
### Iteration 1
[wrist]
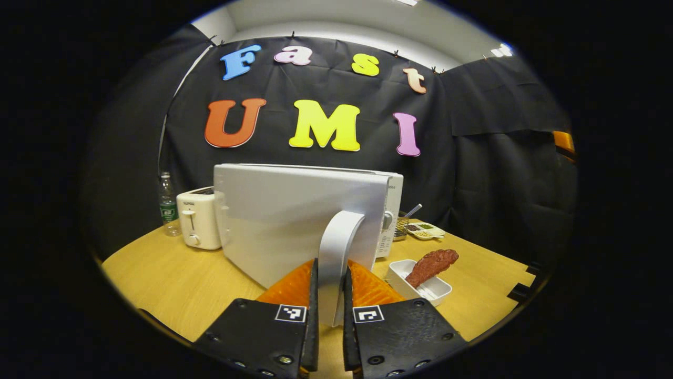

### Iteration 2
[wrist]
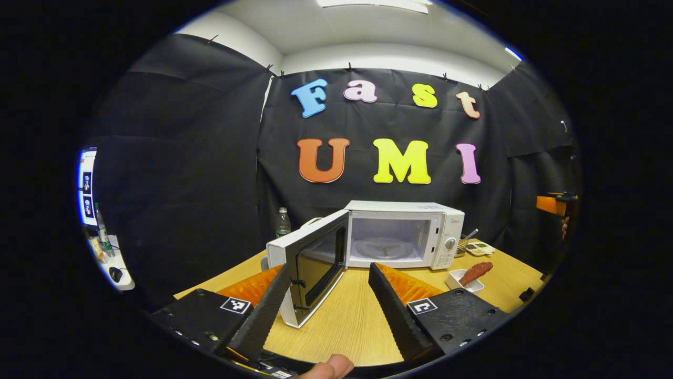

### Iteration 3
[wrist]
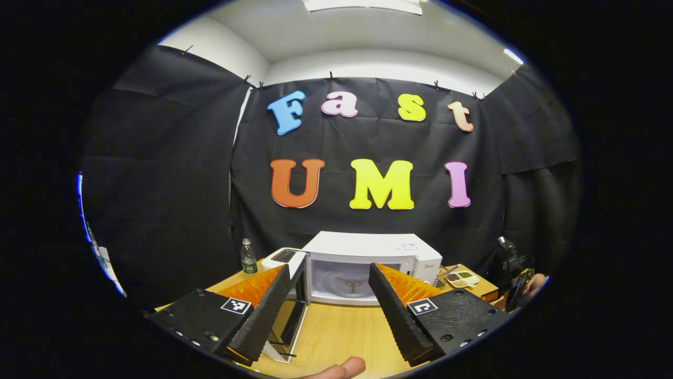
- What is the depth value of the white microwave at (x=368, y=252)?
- 17.2 inches
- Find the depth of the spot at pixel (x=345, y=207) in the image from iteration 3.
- 33.9 inches
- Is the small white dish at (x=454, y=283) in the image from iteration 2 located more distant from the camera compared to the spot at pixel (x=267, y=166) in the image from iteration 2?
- No
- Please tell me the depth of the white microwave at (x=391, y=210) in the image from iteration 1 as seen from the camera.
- 14.3 inches
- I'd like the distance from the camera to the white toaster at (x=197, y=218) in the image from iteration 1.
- 11.7 inches
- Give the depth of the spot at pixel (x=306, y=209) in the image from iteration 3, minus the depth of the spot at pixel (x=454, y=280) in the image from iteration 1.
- 23.9 inches
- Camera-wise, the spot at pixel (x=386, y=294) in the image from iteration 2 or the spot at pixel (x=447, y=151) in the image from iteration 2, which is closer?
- The spot at pixel (x=386, y=294) in the image from iteration 2
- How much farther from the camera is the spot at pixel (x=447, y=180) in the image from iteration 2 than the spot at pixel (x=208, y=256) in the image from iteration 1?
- 21.0 inches
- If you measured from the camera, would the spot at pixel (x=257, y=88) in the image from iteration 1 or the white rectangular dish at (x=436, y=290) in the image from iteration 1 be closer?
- The white rectangular dish at (x=436, y=290) in the image from iteration 1
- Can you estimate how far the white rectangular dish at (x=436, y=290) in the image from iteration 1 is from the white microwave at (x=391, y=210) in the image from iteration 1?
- 8.9 inches
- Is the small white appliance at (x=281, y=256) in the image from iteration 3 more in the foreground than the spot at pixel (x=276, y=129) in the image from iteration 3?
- Yes
